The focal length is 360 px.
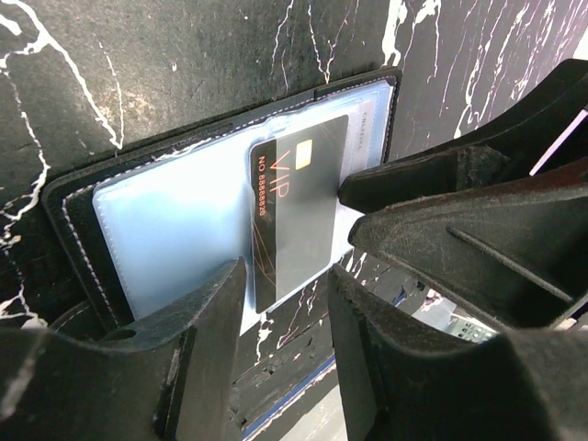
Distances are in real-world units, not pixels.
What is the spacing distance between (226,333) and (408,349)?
0.07m

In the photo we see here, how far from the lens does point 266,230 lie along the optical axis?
0.484 feet

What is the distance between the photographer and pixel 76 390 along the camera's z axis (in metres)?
0.04

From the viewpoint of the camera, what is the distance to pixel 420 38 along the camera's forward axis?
0.612 ft

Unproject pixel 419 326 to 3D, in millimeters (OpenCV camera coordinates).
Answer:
(30, 24, 83)

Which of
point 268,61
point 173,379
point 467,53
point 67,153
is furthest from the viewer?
point 467,53

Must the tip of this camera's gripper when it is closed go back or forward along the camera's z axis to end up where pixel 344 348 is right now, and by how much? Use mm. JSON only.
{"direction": "back", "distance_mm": 43}

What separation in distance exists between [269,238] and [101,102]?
3.23 inches

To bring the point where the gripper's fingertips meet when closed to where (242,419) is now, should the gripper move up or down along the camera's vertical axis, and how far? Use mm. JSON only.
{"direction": "down", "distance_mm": 109}

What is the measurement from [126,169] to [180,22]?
0.04 meters

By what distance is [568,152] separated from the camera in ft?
0.51

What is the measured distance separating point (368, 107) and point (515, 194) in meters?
0.07

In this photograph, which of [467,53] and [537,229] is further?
[467,53]

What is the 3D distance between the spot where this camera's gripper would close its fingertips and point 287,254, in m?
0.02

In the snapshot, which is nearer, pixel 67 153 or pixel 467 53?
pixel 67 153

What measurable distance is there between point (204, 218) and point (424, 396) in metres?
0.09

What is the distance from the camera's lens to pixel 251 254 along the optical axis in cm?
14.9

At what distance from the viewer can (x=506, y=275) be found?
0.14 m

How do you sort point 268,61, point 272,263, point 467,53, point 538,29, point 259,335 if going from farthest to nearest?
1. point 538,29
2. point 467,53
3. point 259,335
4. point 272,263
5. point 268,61

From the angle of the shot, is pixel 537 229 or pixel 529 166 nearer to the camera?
pixel 537 229

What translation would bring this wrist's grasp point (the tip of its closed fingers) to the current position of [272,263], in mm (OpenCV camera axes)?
(-5, -1, 11)

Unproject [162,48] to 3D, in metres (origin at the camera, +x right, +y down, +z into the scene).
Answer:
(-0.033, -0.046, 0.094)

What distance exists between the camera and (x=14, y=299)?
94 millimetres

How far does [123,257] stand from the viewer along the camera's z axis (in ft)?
0.35

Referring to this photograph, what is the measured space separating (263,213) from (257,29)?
0.06m

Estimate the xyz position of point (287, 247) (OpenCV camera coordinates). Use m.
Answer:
(0.000, 0.011, 0.163)

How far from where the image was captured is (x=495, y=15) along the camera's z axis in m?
0.24
